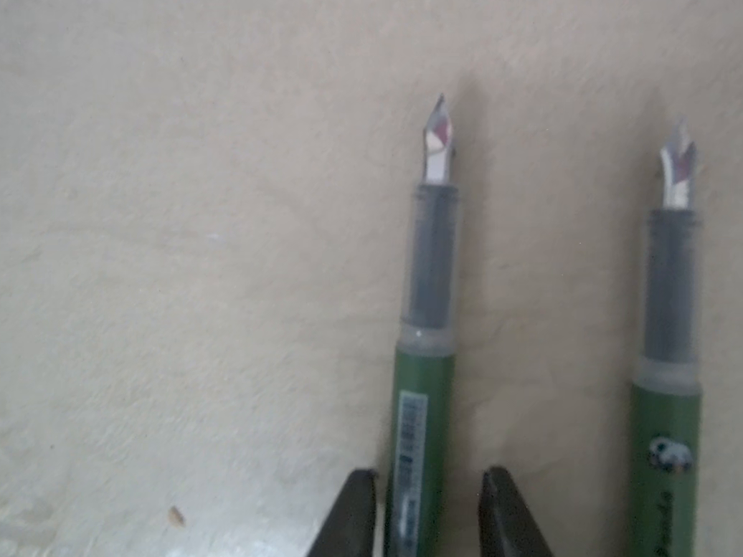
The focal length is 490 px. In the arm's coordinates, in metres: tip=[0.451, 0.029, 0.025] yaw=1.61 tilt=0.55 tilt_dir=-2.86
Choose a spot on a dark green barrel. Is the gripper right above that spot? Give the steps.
Dark green barrel: at (423, 399)
Going straight down, the gripper lands at: (423, 504)
Error right in the image: about 0.001 m
Error up in the image: about 0.020 m
Image right, in the arm's axes = (cos(yaw), sin(yaw)) = (cos(1.61), sin(1.61)) = (-0.039, 0.999)
Image up, in the arm's axes = (-sin(yaw), cos(yaw)) = (-0.999, -0.039)
Move = error right * image right + error up * image up = 0.001 * (-0.039, 0.999) + 0.020 * (-0.999, -0.039) = (-0.020, 0.000) m
Goal = tip + move = (0.451, 0.029) + (-0.020, 0.000) = (0.431, 0.029) m
Length of the move = sqrt((-0.020)^2 + 0.000^2) = 0.02000 m
Lined up (within 0.02 m)? 0.02000 >= 0.02, so no
